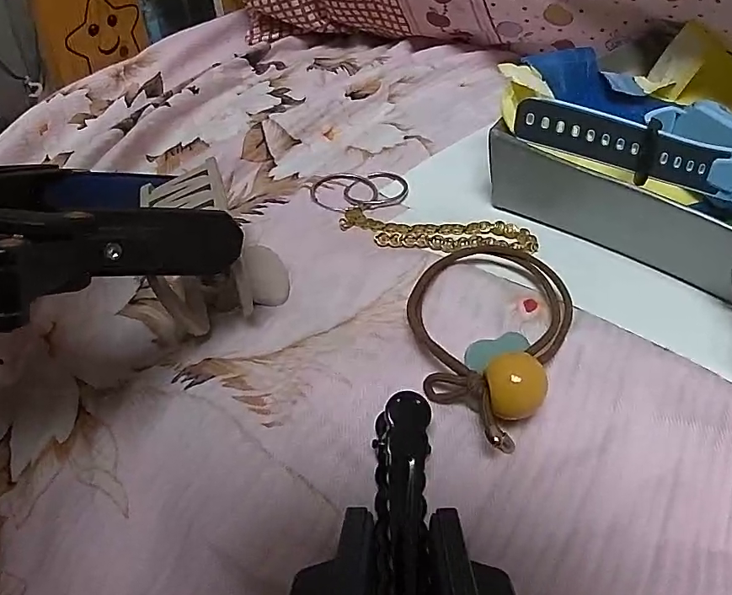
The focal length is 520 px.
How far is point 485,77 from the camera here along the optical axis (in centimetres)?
33.7

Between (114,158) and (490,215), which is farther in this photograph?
(114,158)

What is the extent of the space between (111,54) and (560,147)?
49.0 cm

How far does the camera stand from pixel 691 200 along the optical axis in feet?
0.563

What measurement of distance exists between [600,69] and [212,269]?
0.246 meters

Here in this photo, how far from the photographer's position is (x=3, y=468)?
0.141 m

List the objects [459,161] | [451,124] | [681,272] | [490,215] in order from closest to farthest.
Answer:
[681,272] < [490,215] < [459,161] < [451,124]

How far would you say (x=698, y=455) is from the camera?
11.3cm

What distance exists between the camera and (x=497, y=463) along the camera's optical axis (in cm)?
12.2

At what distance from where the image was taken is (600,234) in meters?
0.183

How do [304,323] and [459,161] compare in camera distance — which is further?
[459,161]

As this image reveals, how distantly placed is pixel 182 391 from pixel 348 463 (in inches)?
2.41

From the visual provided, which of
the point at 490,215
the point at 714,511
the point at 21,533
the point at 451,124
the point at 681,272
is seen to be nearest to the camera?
the point at 714,511

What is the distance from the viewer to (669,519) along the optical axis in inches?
4.01

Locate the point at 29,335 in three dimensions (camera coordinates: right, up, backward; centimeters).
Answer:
(-14.2, -0.9, -18.5)

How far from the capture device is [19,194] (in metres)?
0.160

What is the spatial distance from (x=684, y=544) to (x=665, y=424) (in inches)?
1.42

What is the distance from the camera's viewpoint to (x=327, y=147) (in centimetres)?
27.4

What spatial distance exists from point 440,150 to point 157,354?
6.62 inches

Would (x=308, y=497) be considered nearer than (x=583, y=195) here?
Yes

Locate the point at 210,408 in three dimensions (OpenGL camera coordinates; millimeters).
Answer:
(-47, -32, -147)

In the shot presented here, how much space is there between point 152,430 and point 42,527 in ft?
0.156

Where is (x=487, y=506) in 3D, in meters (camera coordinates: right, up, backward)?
(0.029, -0.049, -0.114)
